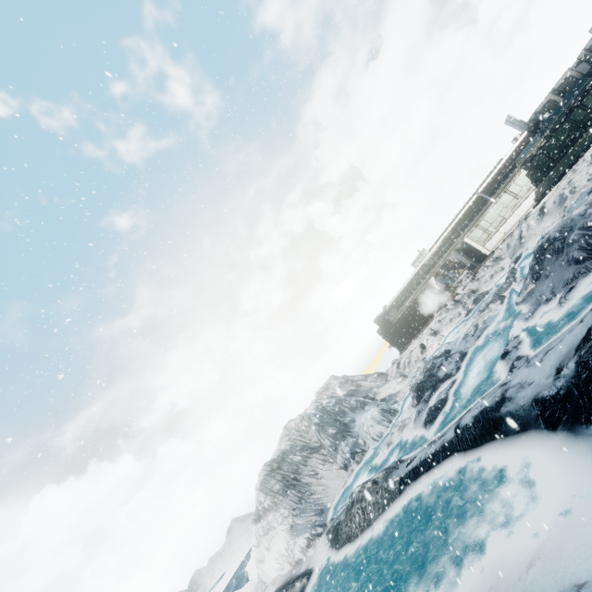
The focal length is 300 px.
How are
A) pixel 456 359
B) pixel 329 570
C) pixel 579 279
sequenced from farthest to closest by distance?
pixel 456 359 > pixel 329 570 > pixel 579 279

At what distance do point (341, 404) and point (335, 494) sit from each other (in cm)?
859

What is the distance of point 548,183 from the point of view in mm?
25047

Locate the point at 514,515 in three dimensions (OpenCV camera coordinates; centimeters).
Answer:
(534, 536, 723)

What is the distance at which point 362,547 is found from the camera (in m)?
12.7

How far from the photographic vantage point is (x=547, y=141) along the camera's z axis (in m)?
24.4

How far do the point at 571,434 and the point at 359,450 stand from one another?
1748 centimetres

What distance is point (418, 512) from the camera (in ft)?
36.0

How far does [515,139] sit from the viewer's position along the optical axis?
36.2m

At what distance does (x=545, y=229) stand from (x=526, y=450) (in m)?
19.7

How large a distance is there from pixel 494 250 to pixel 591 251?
17.7 meters

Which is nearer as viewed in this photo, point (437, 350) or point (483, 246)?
point (437, 350)

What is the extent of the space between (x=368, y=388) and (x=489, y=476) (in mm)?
22722

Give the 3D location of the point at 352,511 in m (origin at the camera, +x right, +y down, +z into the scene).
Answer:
(2.72, 10.34, 14.16)

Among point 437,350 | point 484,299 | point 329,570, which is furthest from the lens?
point 437,350

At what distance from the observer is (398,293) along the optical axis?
3672 cm

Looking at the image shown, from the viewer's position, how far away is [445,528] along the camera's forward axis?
30.1 ft

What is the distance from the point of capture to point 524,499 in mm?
7328

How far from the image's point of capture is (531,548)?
620 centimetres

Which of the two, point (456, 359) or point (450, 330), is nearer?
point (456, 359)

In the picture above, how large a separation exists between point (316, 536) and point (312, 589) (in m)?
3.65

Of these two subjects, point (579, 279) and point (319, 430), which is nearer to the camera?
point (579, 279)

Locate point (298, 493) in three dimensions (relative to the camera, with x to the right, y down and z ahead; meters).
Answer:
(0.18, 14.96, 22.42)
